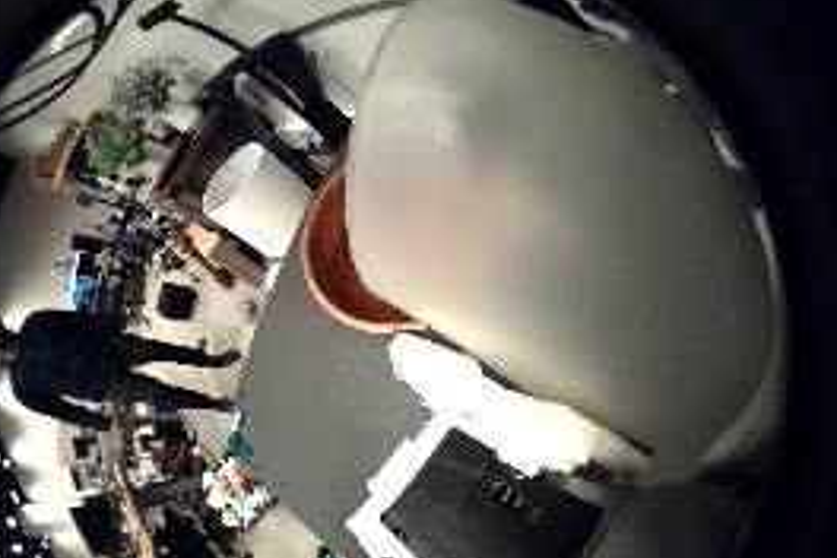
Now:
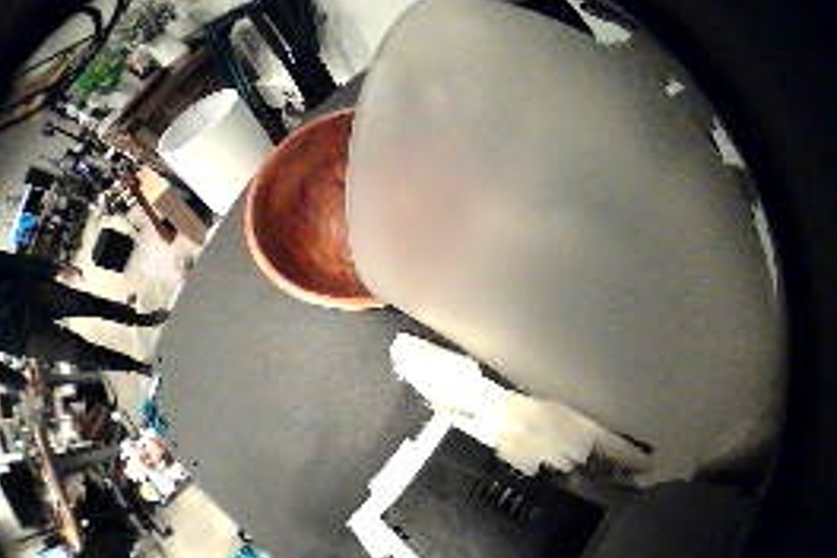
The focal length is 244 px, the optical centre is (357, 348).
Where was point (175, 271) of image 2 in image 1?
[240, 314]
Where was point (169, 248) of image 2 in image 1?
[231, 295]
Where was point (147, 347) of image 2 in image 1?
[222, 385]
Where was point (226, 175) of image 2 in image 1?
[273, 222]
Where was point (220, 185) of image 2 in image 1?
[268, 232]
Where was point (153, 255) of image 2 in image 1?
[216, 302]
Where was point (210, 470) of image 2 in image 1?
[294, 489]
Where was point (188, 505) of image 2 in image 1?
[270, 530]
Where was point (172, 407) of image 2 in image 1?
[256, 435]
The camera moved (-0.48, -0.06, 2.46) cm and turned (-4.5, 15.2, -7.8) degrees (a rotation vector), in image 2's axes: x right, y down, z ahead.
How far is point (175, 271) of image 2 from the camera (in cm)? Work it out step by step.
Match in image 1: (240, 314)
Lens distortion: too large to triangulate
Depth ≈ 154.8 cm
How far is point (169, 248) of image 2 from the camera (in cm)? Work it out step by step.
Match in image 1: (231, 295)
Lens distortion: too large to triangulate
Depth ≈ 159.4 cm
